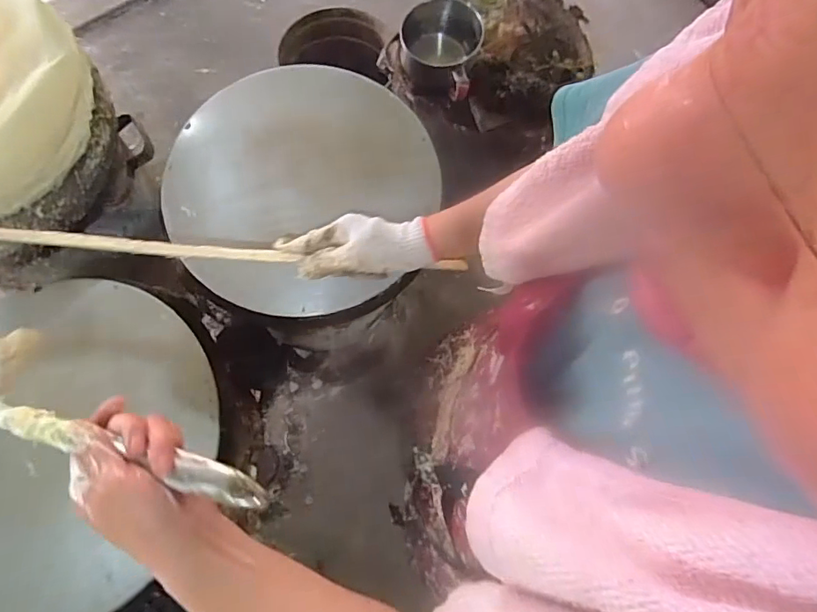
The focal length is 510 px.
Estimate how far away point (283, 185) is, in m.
0.716
